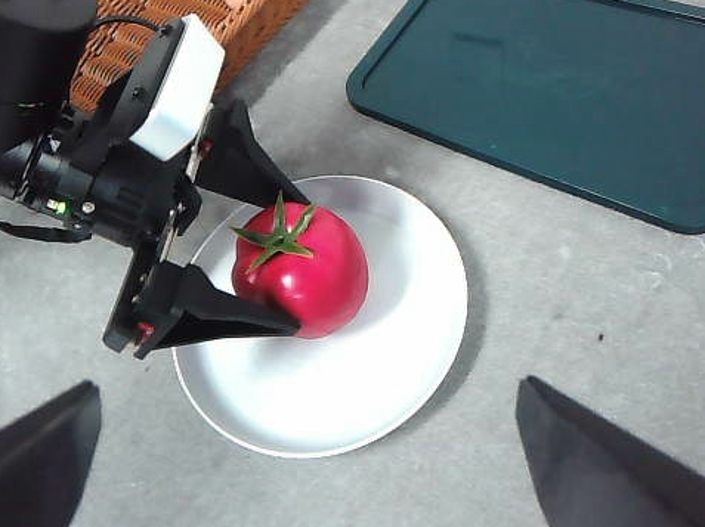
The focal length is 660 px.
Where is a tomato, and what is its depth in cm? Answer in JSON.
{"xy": [302, 264], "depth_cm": 35.9}
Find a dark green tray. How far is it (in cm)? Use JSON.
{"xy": [624, 101], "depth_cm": 42.9}
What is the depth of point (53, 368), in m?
0.454
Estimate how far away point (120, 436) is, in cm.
41.5
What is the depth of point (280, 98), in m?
0.522
